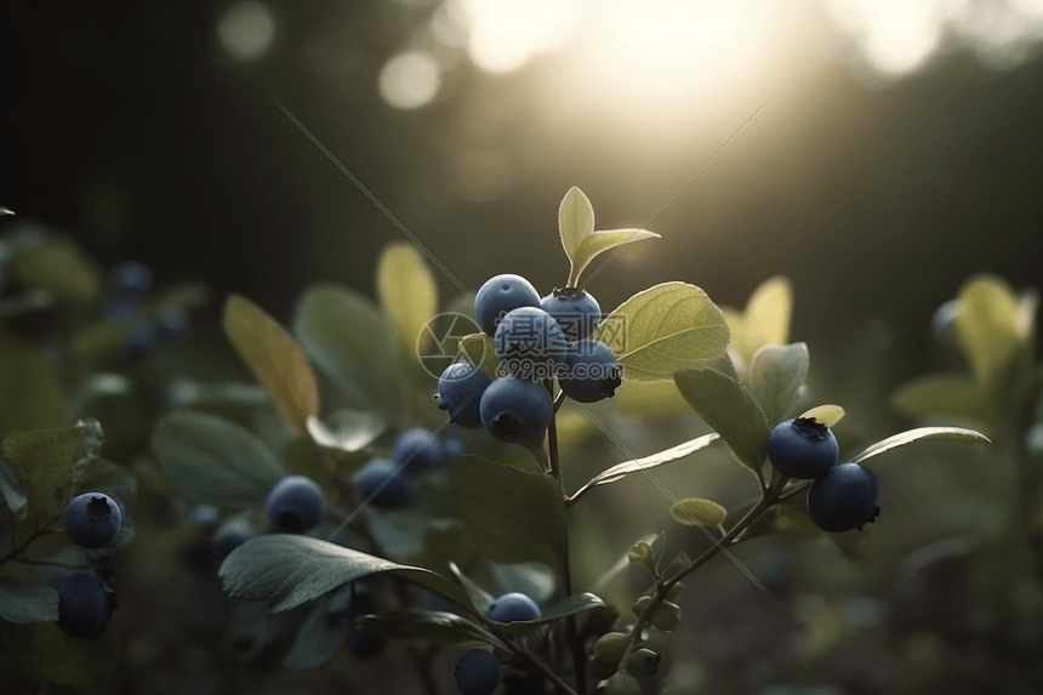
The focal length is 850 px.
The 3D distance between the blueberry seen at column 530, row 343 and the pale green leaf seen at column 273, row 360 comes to 0.08 metres.
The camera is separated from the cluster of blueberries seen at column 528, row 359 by 0.14 metres.
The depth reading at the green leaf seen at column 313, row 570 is 0.14 metres.
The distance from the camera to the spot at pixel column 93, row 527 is 0.16 metres.
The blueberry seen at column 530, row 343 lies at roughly 0.14 metres from the camera.
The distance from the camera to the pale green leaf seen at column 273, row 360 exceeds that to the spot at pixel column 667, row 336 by 0.04 metres.
